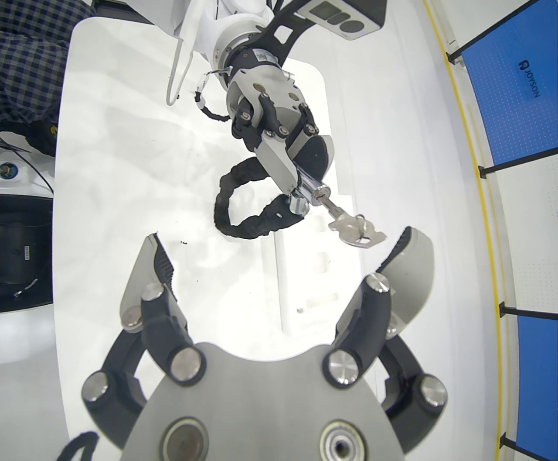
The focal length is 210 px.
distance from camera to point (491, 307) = 1.93 m
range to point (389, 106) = 1.75 m
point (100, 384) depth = 0.06 m
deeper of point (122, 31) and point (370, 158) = point (370, 158)
